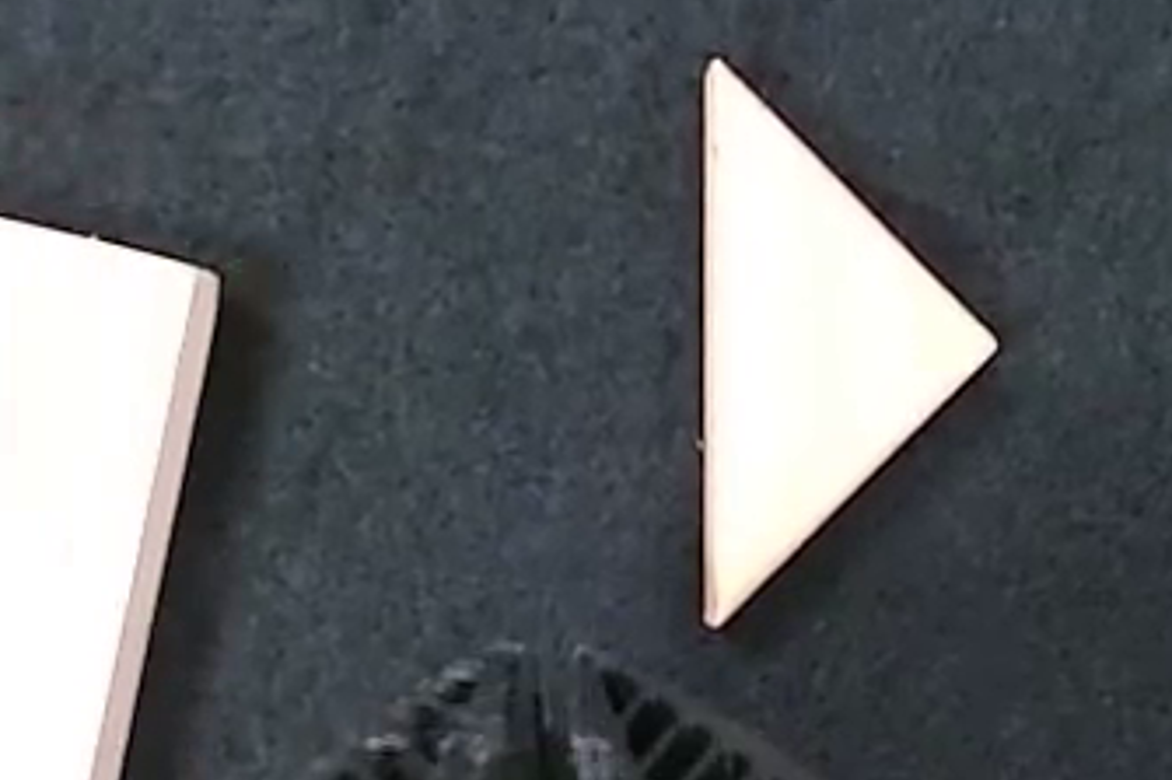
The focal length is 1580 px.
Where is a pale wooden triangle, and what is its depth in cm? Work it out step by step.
Position in the image: (813, 341)
Opposite edges: (701, 342), (995, 342)
Apparent size = 995 - 701 = 294 px
True size ~ 2.6 cm
Distance = focal length * true size / apparent size = 1580 * 2.6 / 294 = 14.0 cm
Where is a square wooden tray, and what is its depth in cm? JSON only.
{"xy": [148, 369], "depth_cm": 14.3}
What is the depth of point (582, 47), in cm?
14.4
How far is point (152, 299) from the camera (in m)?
0.143
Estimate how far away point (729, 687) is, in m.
0.146
